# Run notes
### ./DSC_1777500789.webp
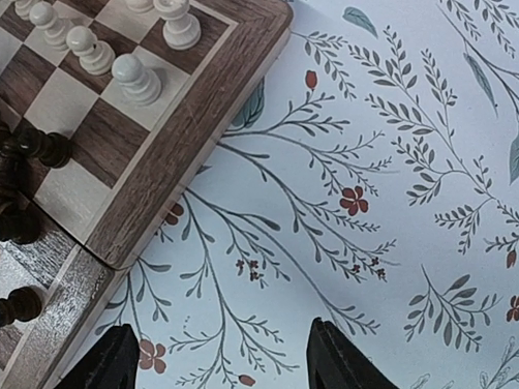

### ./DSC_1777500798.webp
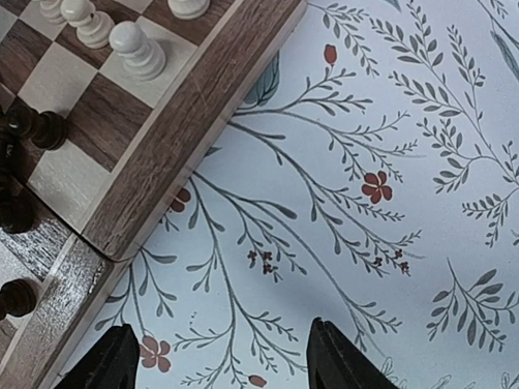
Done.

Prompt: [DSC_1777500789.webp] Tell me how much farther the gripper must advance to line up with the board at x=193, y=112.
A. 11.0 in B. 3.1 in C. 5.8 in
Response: B.

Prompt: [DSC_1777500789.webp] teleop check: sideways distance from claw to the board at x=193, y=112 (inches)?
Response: Left: 0.4 in

